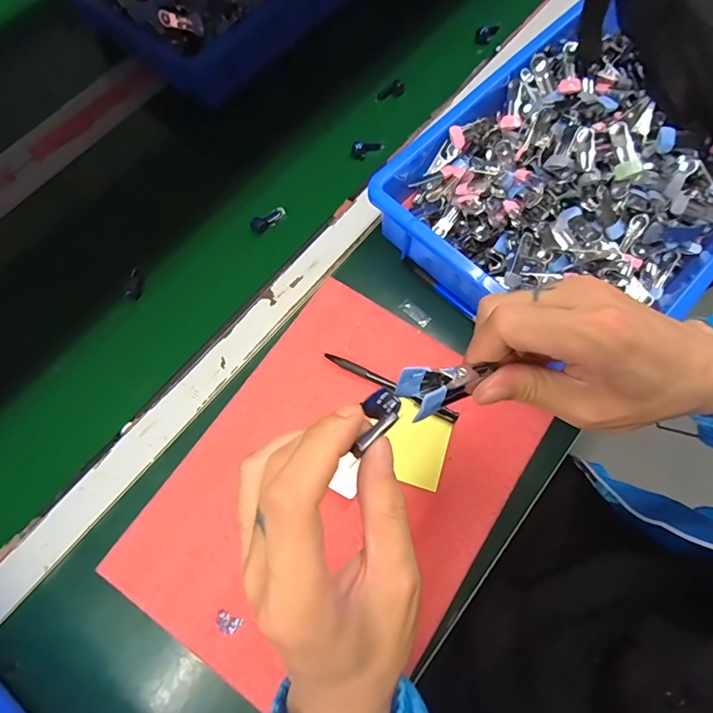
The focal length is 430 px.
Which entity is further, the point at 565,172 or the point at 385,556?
the point at 565,172

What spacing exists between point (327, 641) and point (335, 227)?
419 mm

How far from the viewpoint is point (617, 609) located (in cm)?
34.8

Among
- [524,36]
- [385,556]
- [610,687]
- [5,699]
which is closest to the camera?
[385,556]

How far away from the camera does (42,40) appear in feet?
2.47

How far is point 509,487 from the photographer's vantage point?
0.40 m

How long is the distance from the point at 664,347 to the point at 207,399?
0.38m

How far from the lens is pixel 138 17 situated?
486mm

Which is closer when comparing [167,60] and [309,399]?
[309,399]

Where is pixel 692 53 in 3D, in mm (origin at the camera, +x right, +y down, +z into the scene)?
(317, -286, 412)

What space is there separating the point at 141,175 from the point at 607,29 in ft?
2.56

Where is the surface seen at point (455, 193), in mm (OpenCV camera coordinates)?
(101, -167, 448)

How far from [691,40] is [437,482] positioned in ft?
1.55

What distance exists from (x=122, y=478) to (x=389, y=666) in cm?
32.8

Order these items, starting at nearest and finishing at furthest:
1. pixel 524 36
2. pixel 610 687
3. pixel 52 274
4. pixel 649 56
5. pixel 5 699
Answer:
pixel 610 687, pixel 5 699, pixel 649 56, pixel 524 36, pixel 52 274

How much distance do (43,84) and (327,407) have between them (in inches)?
33.29

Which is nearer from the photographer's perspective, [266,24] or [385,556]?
[385,556]

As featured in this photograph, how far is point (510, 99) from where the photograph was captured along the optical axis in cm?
47.2

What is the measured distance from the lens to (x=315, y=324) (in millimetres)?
452

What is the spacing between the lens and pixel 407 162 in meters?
0.45

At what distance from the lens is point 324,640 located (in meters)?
0.16

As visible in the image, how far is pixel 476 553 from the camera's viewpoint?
1.250ft

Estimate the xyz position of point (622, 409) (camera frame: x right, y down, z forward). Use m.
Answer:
(0.130, 0.026, 0.212)
